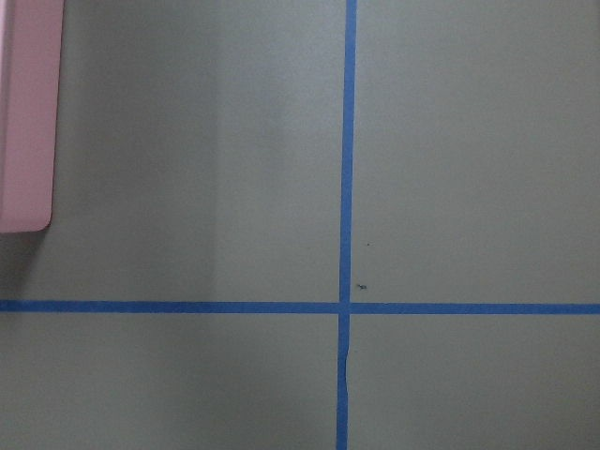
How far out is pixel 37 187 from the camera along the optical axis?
0.336 metres

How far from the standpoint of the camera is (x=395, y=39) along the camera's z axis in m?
0.407

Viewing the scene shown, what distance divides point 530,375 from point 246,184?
1.032 ft

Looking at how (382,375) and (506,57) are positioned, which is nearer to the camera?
(382,375)

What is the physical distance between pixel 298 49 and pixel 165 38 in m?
0.118

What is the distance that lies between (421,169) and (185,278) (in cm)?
23.4

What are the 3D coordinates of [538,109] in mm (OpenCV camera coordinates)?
(229, -110, 418)

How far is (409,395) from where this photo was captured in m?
0.387

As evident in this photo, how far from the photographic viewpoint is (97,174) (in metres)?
0.370

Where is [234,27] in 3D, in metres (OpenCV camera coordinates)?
(-0.060, -0.177, 0.391)

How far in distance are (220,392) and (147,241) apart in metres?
0.143

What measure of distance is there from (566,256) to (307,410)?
0.925 ft

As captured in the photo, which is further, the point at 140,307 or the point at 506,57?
the point at 506,57

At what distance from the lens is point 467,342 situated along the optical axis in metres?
0.396

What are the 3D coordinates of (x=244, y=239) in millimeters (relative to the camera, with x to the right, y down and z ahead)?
(-50, 14, 380)

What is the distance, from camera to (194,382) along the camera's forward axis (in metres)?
0.368

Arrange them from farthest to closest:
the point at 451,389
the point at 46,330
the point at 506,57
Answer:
the point at 506,57
the point at 451,389
the point at 46,330

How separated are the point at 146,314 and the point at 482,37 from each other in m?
0.401

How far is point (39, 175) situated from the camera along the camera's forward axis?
0.339m

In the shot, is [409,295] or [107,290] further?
[409,295]

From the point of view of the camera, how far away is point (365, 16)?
0.405 m

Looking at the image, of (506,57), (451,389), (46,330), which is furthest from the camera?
(506,57)

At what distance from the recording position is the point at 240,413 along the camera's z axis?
370 millimetres
